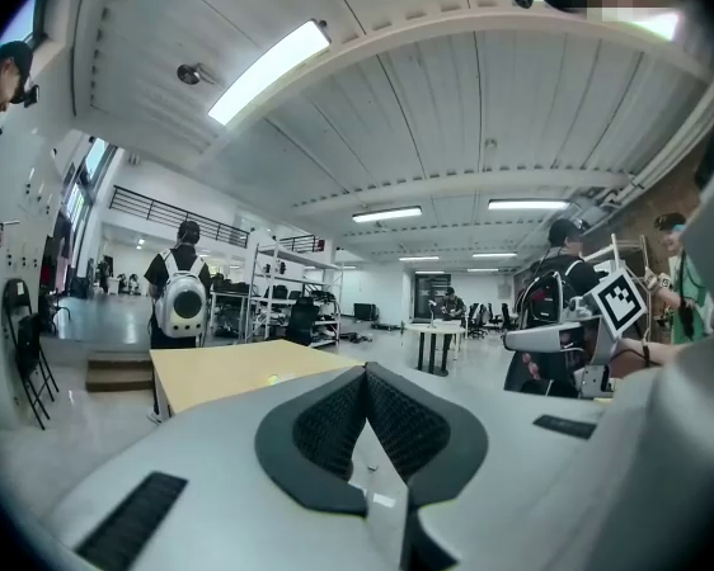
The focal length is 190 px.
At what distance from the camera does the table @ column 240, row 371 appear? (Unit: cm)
Depth: 85.0 cm.
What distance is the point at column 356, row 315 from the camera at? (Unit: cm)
Somewhere near 624.6 cm.
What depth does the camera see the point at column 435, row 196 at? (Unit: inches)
About 99.7 in from the camera.
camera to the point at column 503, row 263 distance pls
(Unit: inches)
Roughly 214.8 in from the viewpoint.
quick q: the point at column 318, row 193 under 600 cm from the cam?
yes
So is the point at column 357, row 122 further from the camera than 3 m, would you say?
no
